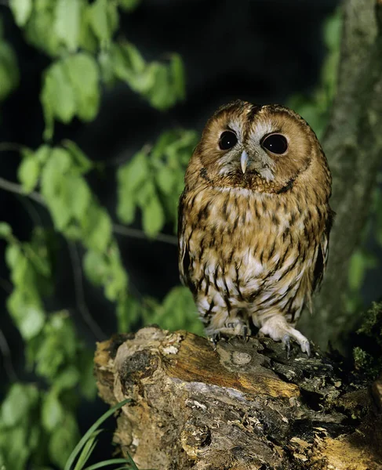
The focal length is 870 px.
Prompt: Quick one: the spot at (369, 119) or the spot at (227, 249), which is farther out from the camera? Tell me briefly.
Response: The spot at (369, 119).

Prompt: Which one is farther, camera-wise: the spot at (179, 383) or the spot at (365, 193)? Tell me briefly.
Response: The more distant is the spot at (365, 193).

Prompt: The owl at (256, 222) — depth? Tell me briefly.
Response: Maybe 97.9 centimetres.

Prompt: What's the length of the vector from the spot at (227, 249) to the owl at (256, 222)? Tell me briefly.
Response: ~4.7 centimetres

